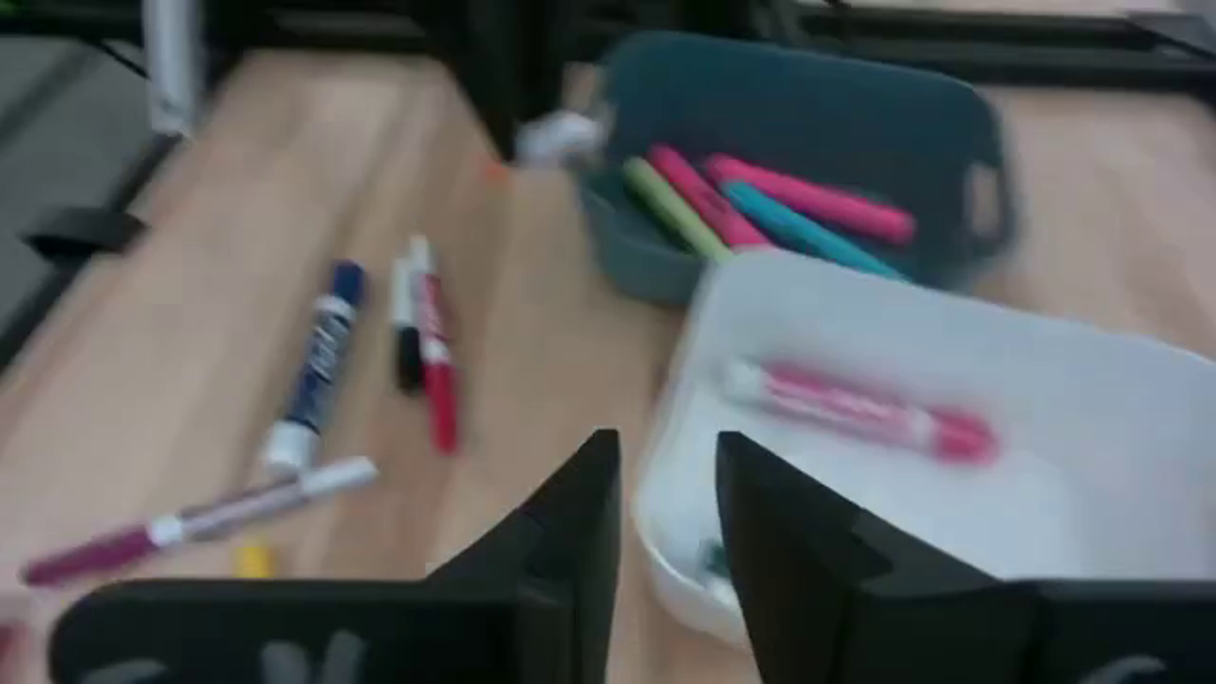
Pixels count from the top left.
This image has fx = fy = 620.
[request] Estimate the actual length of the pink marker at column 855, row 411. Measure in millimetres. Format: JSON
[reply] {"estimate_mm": 121}
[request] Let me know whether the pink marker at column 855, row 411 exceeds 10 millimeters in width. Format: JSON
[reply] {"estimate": true}
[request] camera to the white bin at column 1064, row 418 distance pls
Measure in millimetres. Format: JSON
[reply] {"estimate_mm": 263}
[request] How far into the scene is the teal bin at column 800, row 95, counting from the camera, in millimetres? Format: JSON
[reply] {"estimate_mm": 349}
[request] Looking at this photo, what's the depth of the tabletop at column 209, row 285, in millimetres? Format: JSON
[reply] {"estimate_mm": 338}
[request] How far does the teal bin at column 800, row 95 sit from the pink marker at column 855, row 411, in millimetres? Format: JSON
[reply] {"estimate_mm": 187}
